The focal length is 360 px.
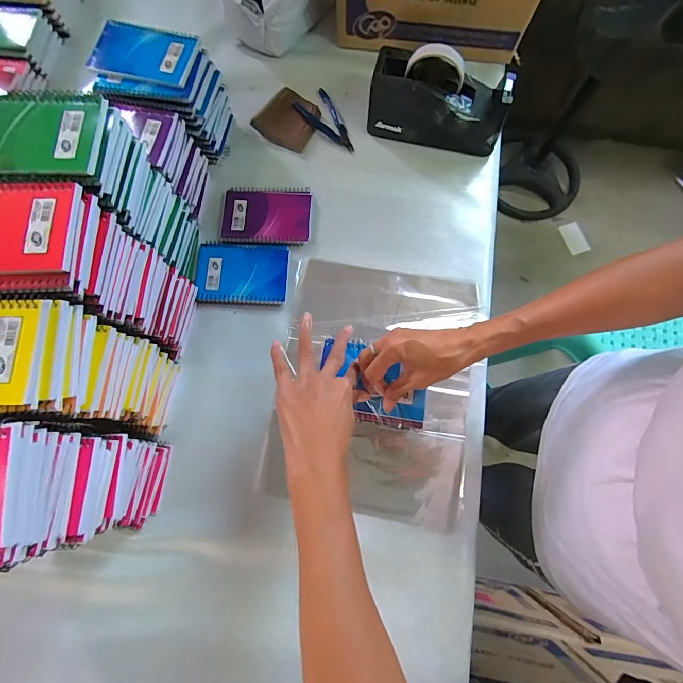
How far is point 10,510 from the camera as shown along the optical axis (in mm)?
252

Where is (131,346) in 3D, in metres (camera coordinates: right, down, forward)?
(-0.233, 0.006, 0.401)

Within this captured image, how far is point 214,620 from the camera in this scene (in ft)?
1.415

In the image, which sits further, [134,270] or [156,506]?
[156,506]

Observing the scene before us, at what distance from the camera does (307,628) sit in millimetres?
243

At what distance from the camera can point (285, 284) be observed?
0.524 m

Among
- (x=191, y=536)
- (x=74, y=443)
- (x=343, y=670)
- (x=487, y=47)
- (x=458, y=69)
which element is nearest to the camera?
(x=343, y=670)

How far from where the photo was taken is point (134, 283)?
0.388m

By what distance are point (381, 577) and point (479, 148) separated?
0.622 meters

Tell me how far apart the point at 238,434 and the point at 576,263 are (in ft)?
5.030

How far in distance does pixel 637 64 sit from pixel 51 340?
5.173ft

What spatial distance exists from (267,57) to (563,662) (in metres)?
1.188

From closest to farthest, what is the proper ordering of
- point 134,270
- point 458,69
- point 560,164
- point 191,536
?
point 134,270
point 191,536
point 458,69
point 560,164

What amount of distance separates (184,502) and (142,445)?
91 millimetres

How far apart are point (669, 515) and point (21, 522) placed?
43.8cm

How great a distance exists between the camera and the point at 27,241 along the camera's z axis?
0.969 feet

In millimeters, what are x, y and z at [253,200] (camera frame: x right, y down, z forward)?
(-136, -217, 555)

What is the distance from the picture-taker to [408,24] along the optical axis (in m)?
0.588

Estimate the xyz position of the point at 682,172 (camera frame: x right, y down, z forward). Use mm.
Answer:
(1493, -743, 1601)

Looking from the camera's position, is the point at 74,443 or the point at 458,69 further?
the point at 458,69

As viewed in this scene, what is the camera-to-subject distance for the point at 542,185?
1.537 meters

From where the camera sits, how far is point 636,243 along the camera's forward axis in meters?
1.516

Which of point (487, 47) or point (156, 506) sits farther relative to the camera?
point (487, 47)
